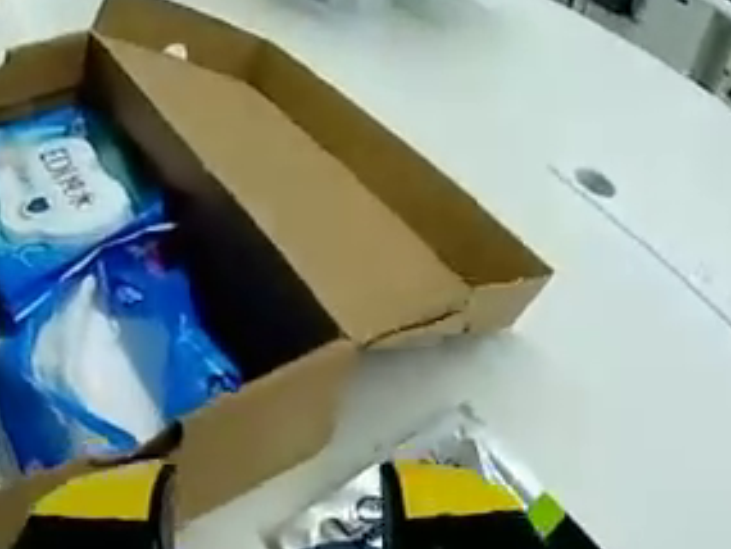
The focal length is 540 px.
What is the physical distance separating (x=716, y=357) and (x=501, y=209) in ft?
0.671

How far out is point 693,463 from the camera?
269mm

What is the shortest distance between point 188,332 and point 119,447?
61 mm

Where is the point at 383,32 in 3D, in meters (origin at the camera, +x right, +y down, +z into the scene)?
(0.029, -0.294, 0.616)

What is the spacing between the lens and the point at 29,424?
16.7cm

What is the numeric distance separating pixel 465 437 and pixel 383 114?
307 mm

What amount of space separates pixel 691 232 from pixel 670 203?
39 millimetres

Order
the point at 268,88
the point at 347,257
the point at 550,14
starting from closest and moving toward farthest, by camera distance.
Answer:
1. the point at 347,257
2. the point at 268,88
3. the point at 550,14

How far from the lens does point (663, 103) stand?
66.7 cm

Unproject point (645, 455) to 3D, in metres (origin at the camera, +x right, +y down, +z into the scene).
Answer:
(0.163, 0.104, 0.269)

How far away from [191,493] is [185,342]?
6.1 cm

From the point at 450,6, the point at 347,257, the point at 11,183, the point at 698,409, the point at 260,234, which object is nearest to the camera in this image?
the point at 260,234

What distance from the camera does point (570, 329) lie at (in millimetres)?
326

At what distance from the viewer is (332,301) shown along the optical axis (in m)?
0.190

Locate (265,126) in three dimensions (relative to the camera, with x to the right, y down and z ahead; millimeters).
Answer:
(-63, -95, 335)

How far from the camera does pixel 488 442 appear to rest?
259mm

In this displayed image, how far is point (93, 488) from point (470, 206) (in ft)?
0.875

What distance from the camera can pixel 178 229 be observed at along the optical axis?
0.822 ft

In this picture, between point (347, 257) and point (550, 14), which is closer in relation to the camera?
point (347, 257)

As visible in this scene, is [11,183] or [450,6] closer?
[11,183]

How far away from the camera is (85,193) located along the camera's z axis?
267 mm

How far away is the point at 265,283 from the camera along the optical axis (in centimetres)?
20.7
